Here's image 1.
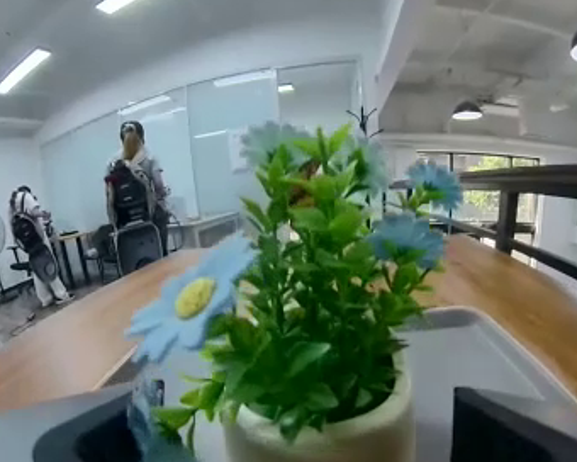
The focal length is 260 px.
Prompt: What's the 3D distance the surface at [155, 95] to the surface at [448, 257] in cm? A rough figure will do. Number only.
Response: 382

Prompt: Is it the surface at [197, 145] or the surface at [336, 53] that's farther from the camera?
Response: surface at [197, 145]

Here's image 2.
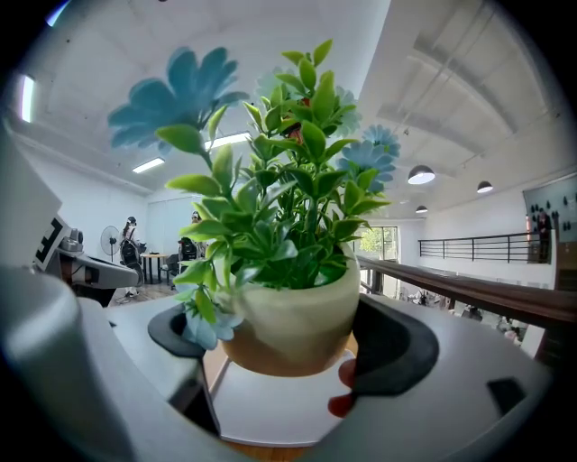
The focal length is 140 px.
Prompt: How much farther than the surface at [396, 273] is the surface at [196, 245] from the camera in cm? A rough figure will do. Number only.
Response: 120

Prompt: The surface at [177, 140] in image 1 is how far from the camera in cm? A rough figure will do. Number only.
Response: 314

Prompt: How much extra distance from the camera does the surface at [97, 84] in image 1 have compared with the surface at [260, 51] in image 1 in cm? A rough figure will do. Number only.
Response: 52

